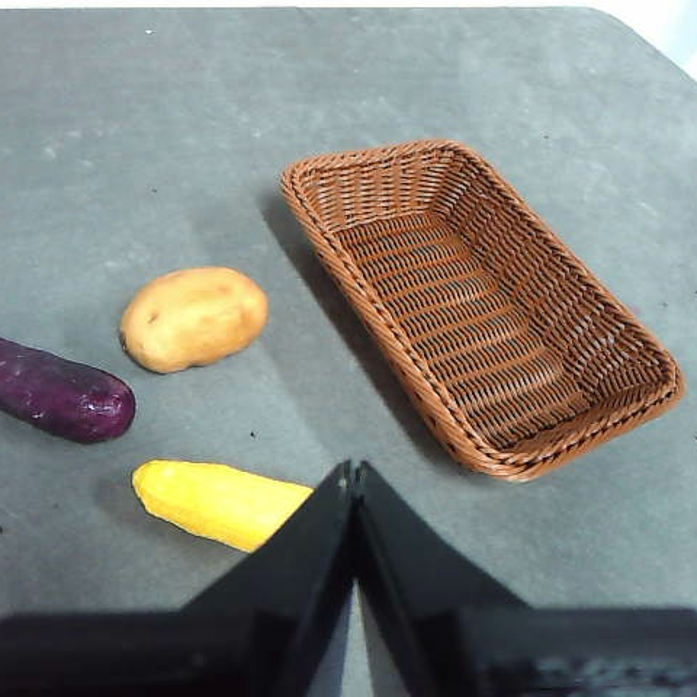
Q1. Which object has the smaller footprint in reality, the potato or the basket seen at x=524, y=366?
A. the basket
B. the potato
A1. B

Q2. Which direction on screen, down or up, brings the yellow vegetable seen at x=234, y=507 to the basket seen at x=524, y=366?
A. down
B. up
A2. B

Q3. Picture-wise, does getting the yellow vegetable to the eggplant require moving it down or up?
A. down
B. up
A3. B

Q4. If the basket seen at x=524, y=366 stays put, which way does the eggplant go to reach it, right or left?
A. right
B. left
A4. A

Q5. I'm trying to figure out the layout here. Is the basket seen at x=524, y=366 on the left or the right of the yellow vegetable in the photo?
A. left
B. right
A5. B

